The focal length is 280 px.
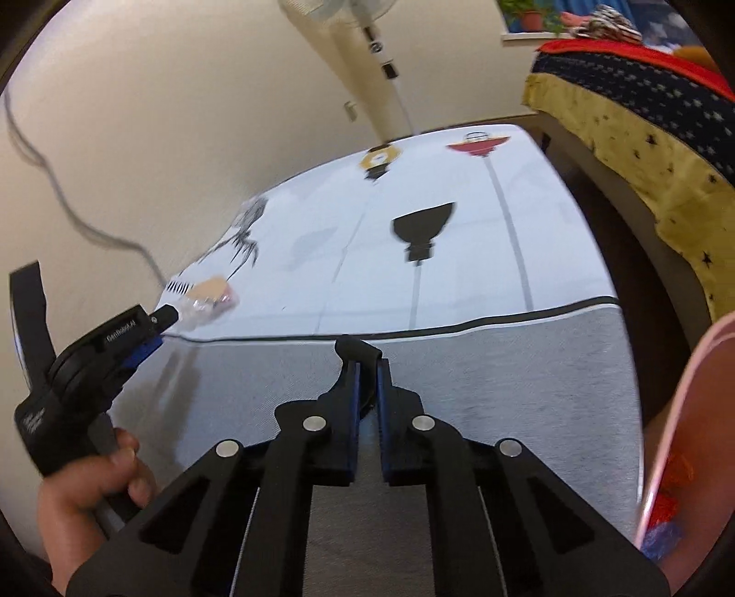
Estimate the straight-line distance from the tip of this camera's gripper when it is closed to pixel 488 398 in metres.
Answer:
0.056

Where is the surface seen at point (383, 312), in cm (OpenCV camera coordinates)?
(1.0, 0.7, 17.4)

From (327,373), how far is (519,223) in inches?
6.35

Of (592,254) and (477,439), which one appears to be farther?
(592,254)

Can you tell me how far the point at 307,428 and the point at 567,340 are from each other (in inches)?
4.61

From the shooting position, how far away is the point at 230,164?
45.2 cm

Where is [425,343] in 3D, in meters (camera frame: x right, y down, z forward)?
(0.031, 0.022, 0.147)

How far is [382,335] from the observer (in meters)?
0.163

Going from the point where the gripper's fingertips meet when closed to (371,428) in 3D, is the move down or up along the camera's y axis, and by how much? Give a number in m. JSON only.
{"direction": "down", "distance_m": 0.025}

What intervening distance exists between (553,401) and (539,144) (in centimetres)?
118.6

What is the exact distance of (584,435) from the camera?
0.257 feet

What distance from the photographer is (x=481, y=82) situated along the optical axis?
3.025 feet

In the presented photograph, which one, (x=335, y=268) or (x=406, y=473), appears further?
(x=335, y=268)

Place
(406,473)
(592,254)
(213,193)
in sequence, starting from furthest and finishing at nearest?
(213,193) → (592,254) → (406,473)

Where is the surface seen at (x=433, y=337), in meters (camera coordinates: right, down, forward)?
(0.035, 0.019, 0.147)

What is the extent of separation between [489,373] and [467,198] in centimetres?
15.4

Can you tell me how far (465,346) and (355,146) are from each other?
41.61 inches

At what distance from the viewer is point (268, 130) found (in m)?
0.550

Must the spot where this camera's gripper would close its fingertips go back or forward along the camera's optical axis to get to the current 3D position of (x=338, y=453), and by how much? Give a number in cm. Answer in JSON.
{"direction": "back", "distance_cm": 6.2}

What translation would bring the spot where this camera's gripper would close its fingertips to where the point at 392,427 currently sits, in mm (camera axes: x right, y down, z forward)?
(6, 0, -53)

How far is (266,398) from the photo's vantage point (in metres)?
0.168

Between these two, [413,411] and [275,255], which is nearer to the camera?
[413,411]

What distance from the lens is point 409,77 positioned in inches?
38.46

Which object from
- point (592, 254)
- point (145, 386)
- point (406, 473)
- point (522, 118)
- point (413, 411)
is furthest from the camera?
point (522, 118)

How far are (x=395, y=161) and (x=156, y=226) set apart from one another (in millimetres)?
351

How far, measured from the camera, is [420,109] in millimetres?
1097

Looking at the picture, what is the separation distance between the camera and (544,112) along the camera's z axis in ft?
1.980
